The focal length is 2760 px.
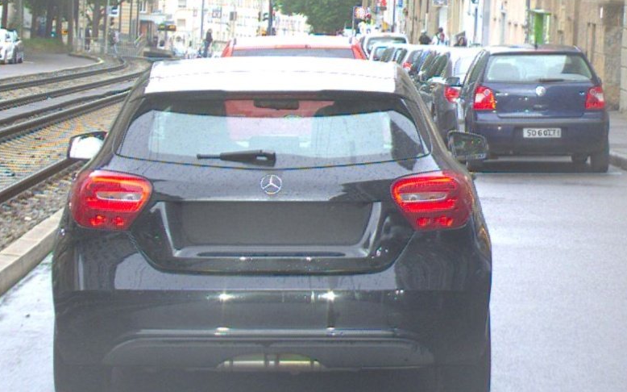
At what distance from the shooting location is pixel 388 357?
1038 centimetres

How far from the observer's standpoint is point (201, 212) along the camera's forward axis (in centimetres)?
1051

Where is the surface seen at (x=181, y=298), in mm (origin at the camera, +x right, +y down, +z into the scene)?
(-497, 384, 10453)

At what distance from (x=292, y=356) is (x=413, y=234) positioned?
0.65m

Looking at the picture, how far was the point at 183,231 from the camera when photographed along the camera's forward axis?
1044 cm

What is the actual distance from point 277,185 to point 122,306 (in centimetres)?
74

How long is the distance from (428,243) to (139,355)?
1.17 metres

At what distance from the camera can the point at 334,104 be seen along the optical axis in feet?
34.8

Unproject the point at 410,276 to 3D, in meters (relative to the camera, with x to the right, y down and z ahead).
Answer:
(0.37, 0.30, 10.51)

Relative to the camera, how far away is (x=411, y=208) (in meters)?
10.5

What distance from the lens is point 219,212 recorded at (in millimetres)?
10493

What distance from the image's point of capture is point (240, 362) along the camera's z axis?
34.0ft

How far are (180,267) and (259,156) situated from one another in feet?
1.67

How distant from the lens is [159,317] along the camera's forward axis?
1046cm

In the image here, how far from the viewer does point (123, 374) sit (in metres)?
10.5

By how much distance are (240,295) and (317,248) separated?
0.34 m

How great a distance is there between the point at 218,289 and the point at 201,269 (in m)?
0.10

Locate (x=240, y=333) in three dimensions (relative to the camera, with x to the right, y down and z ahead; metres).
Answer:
(-0.27, 0.51, 10.41)
